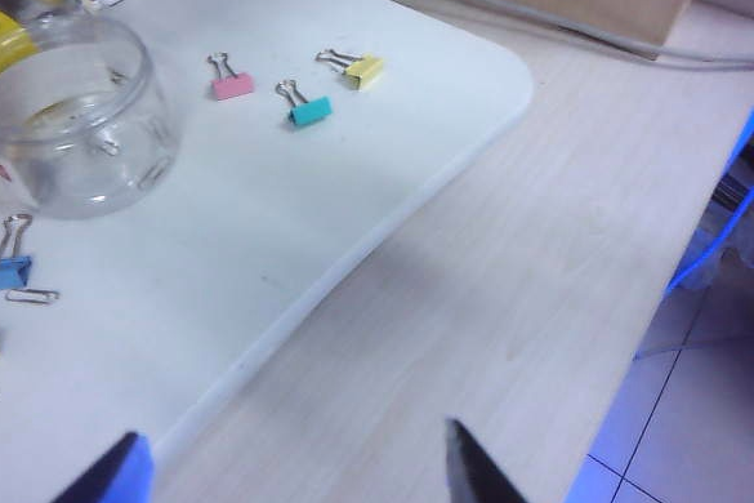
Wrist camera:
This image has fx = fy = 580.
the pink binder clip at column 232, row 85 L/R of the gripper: left
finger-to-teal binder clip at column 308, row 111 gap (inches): 12
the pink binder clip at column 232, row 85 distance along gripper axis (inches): 13
